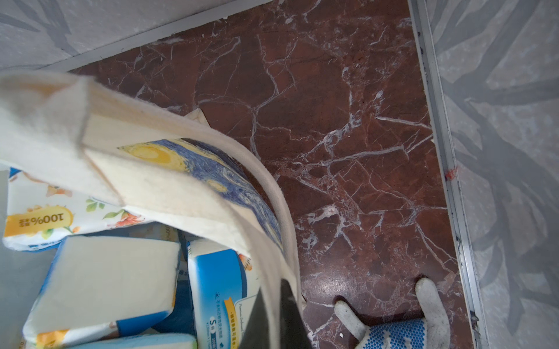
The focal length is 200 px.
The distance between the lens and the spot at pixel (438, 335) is 31.1cm.
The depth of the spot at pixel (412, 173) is 30.9cm.
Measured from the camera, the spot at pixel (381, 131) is 31.0cm away.
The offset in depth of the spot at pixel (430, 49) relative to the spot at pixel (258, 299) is 26.3cm.
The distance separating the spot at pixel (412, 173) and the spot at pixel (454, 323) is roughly 23.8cm.
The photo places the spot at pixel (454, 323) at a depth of 31.5cm.
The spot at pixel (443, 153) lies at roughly 34.7cm from the camera.
